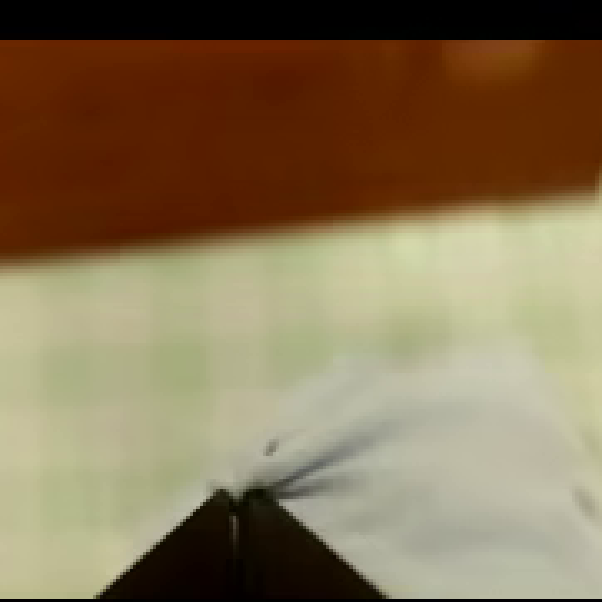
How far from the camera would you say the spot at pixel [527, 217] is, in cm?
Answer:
51.9 cm
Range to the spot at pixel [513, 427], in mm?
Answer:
472 mm
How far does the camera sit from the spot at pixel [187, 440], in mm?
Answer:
476 mm
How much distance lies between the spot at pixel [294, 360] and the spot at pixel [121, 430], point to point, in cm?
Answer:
12.0 cm
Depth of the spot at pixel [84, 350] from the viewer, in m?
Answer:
0.493 m
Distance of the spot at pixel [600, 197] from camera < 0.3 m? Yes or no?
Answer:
no
